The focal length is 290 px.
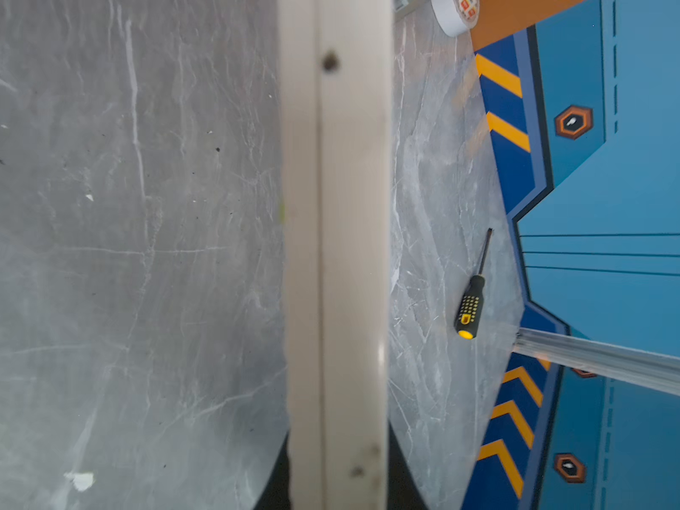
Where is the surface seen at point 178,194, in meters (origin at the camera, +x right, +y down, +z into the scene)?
(-0.093, -0.033, 0.163)

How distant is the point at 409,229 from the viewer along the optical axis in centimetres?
32.4

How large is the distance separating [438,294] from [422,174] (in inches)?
5.74

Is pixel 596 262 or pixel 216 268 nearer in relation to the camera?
pixel 216 268

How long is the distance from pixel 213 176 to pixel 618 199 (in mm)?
566

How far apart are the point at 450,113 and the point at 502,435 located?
58.1 cm

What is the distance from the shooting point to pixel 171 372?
0.543ft

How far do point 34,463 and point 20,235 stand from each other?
95 millimetres

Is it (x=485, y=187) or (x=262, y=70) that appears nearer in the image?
(x=262, y=70)

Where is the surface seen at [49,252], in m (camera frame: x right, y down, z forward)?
(-0.131, -0.001, 0.129)

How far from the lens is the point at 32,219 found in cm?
12.5

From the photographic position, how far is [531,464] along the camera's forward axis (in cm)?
52.8

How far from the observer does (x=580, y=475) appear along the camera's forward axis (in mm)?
490

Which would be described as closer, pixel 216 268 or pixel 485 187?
pixel 216 268

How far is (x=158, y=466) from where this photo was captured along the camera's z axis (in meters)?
0.163

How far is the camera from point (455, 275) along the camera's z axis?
40.7 cm

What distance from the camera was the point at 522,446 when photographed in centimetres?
55.4
